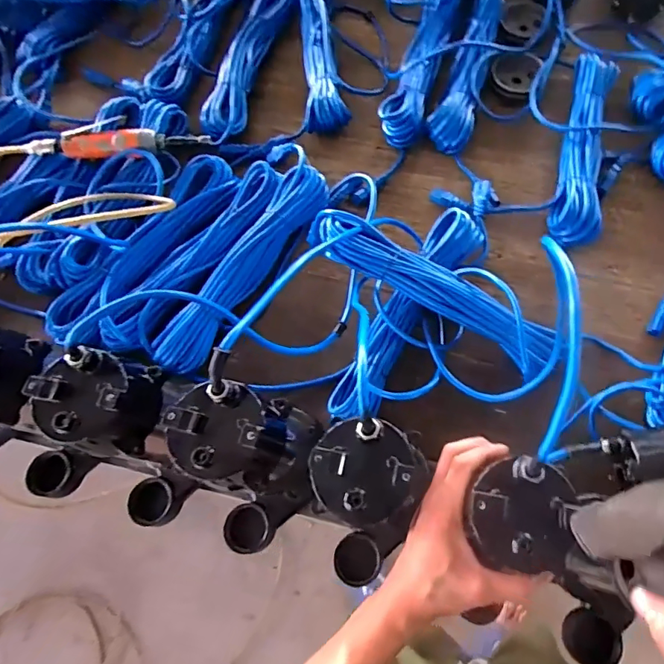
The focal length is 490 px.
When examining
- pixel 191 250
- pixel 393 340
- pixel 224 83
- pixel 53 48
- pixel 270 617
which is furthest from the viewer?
pixel 270 617

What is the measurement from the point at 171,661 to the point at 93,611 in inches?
9.71

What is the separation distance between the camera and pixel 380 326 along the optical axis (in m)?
0.63

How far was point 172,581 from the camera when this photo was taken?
4.398ft

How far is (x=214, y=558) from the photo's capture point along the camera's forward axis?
132.9 centimetres

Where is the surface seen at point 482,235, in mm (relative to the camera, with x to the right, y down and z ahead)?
(217, -137, 666)

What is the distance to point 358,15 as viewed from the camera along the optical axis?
0.94 m

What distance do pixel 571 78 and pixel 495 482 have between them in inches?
29.63

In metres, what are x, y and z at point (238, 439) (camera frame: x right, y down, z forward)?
(-0.073, 0.088, 0.411)

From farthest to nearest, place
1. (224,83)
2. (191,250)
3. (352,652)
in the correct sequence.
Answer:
(224,83) → (191,250) → (352,652)

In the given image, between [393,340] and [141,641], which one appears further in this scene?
[141,641]

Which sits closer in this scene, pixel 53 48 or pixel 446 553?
pixel 446 553

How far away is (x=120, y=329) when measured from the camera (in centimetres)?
68.9

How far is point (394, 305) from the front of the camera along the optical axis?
64.1cm

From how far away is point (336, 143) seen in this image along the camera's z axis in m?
0.83

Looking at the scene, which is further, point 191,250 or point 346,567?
point 191,250

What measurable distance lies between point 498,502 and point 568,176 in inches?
21.27

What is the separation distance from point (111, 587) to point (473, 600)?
130.2 cm

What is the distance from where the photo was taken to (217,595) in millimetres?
1327

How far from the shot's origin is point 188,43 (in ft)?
2.96

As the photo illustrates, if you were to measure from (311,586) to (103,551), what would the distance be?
21.94 inches

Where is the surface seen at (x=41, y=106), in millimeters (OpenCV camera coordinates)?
(-517, -409, 939)

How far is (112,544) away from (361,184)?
3.819ft
